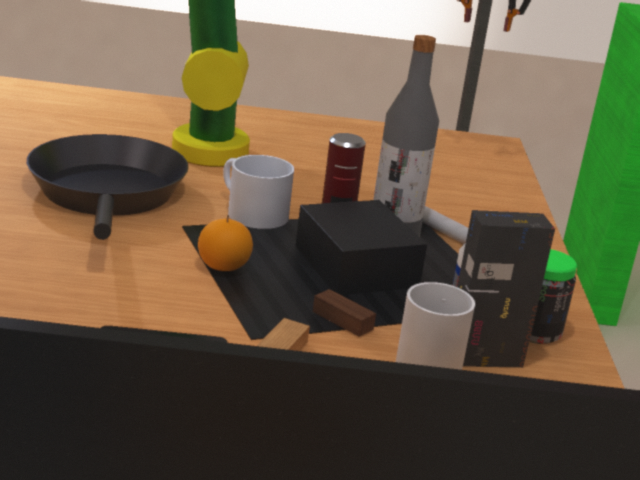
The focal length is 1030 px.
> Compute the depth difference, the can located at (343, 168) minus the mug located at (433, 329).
approx. 0.39 metres
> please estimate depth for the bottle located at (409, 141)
approx. 1.43 metres
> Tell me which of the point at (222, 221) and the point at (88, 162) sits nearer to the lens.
the point at (222, 221)
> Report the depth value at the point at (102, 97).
approx. 1.96 metres
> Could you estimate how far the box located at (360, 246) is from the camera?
approx. 1.34 metres
